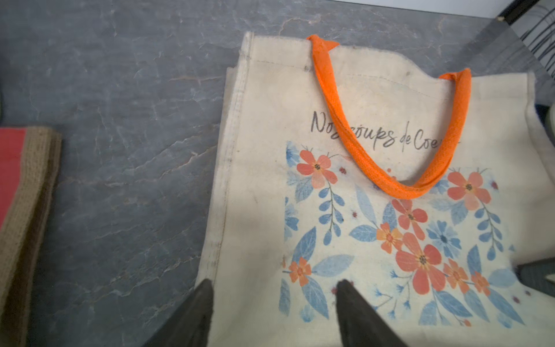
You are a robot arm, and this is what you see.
Prompt: Which way should I jog the tool to line it up with the orange handle, left or right? Tell me briefly.
Response: Pretty sure it's right.

Prompt: How far to the side of the end effector does the canvas bag at (280, 218) lie in m? Tell me briefly.
Response: Probably 0.004 m to the right.

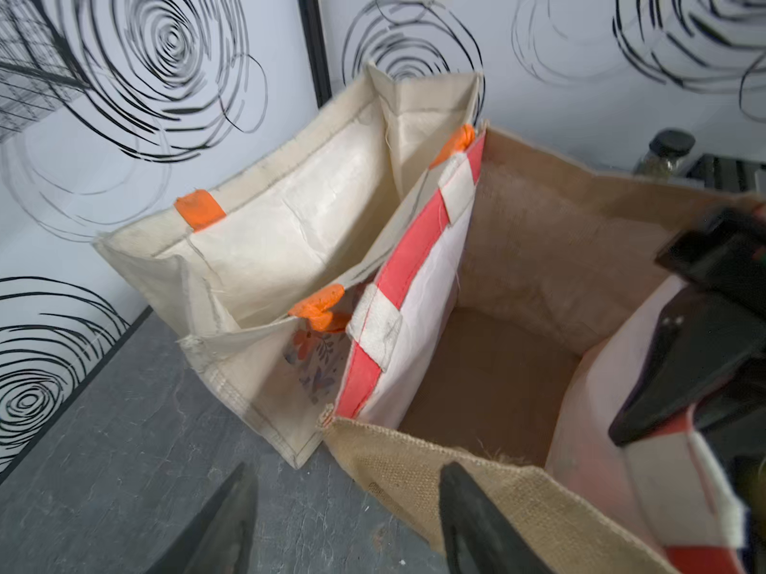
Prompt: Which way should I jog the tool to line it up with the canvas bag at (300, 226), left or right? Tell me briefly.
Response: Pretty sure it's left.

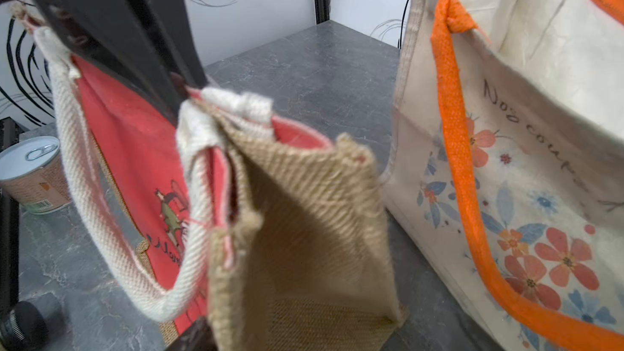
Prompt: Which way should I jog the tool to line it up with the canvas bag at (604, 57), left or right? Tell me briefly.
Response: Pretty sure it's right.

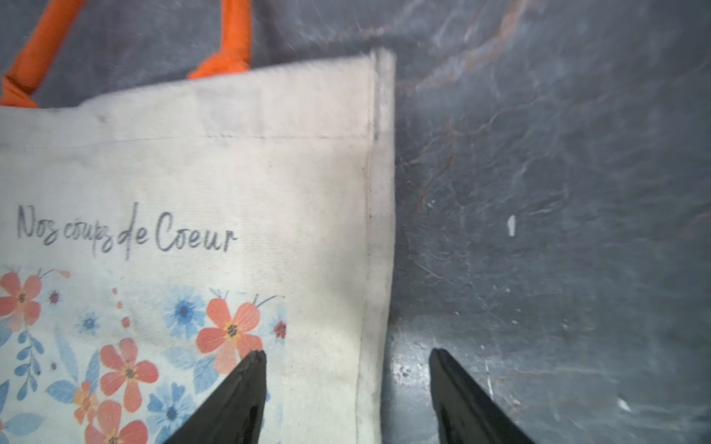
Prompt: Which way should I jog the tool to line it up with the canvas bag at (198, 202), left or right? Tell me briefly.
Response: Pretty sure it's left.

